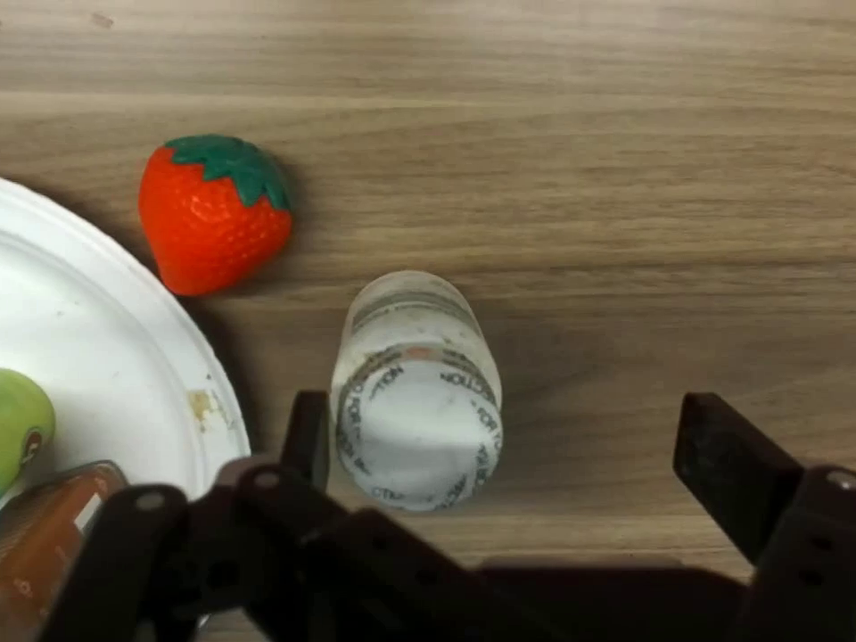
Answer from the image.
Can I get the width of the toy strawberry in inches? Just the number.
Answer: 1.7
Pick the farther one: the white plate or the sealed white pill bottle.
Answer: white plate
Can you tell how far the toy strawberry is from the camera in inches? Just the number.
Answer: 7.1
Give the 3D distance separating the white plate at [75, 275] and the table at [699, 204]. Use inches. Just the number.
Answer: 8.2
